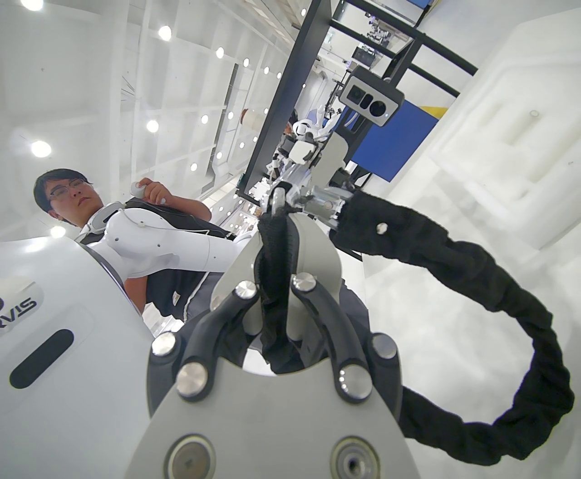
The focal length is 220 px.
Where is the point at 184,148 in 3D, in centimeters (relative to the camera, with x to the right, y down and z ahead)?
(-225.1, -189.2, 487.8)

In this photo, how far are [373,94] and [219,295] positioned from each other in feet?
0.872

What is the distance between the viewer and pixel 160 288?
28.47 inches

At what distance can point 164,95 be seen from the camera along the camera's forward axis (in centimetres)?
385.6

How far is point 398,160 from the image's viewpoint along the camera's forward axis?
1.798m

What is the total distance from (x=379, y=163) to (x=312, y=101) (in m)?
4.310

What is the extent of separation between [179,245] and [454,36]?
11.802 feet

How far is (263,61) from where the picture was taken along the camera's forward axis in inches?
227.04

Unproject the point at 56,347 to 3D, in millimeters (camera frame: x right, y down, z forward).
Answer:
(-251, 128, 222)

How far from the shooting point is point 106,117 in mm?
3288

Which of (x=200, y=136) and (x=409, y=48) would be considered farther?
(x=200, y=136)

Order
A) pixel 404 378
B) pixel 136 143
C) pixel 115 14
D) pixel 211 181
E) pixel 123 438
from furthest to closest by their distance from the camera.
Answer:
pixel 211 181
pixel 136 143
pixel 115 14
pixel 404 378
pixel 123 438

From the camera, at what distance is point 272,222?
105 millimetres

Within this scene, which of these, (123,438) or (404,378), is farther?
(404,378)

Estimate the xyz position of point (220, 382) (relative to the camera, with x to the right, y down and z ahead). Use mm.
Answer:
(-17, 40, 57)

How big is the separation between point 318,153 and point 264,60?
7220 millimetres

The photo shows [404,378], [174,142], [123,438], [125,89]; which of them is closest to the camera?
[123,438]

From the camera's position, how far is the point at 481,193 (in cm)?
27.6

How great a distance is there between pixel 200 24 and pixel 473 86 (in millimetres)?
5190

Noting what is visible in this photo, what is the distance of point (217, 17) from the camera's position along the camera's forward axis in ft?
12.853

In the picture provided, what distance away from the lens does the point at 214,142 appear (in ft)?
18.391

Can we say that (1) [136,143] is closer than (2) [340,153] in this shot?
No

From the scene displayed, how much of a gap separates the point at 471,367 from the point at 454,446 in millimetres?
134
